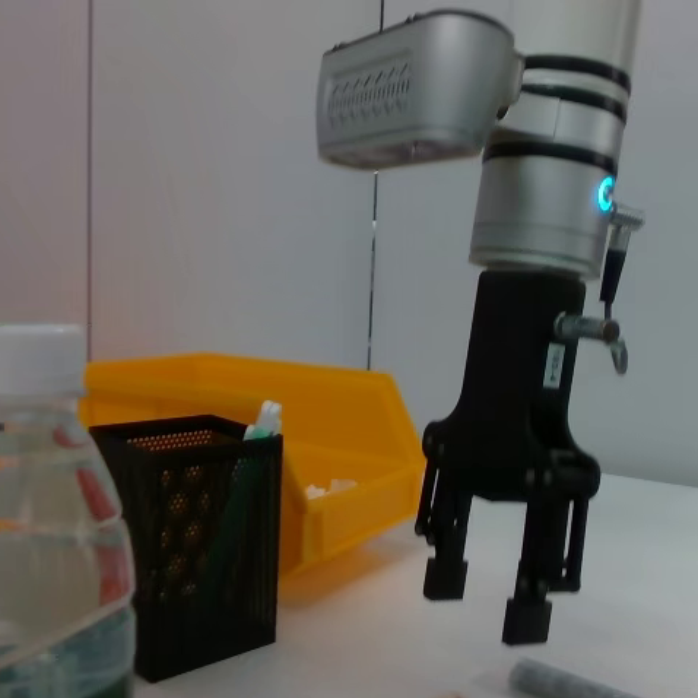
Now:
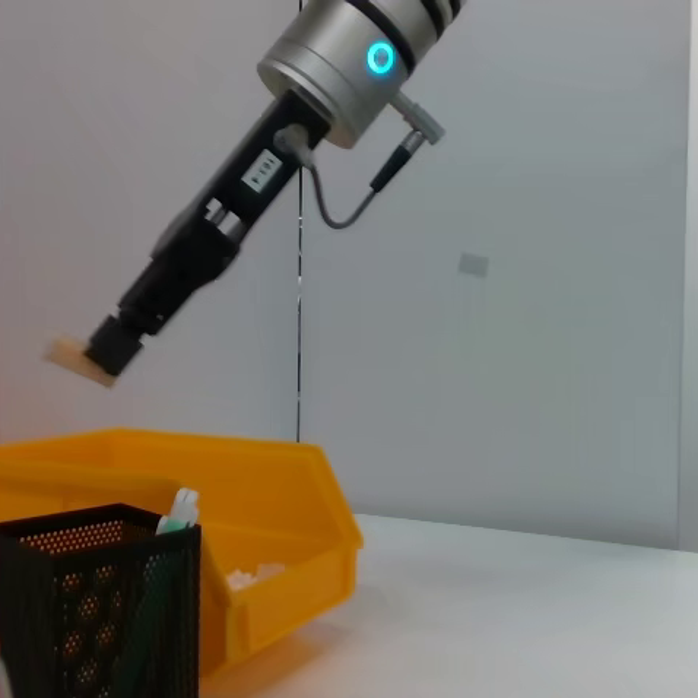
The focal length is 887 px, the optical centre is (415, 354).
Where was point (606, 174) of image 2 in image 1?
[685, 118]
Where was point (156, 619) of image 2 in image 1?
[242, 517]
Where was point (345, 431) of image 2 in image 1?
[413, 366]
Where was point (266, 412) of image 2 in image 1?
[339, 344]
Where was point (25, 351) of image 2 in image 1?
[121, 274]
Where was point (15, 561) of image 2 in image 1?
[119, 457]
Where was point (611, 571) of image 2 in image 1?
[667, 509]
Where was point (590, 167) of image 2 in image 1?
[669, 110]
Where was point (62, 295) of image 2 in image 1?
[154, 224]
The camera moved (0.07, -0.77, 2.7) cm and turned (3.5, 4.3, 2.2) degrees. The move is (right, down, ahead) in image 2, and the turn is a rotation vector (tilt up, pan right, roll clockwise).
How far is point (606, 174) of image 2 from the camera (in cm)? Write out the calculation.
Match in image 1: (685, 118)
Lens distortion: small
With the camera's turn undone = (685, 118) rotated by (-3.5, -4.3, -2.2) degrees = (603, 171)
Disparity in x = 603 - 606 = -3 px, too small to triangulate
Depth ~ 85.4 cm
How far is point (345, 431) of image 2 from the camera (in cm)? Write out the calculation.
Match in image 1: (413, 366)
Lens distortion: small
With the camera's turn undone = (413, 366) rotated by (-3.5, -4.3, -2.2) degrees = (348, 422)
Disparity in y = 422 - 431 = -9 px, too small to triangulate
Depth ~ 94.1 cm
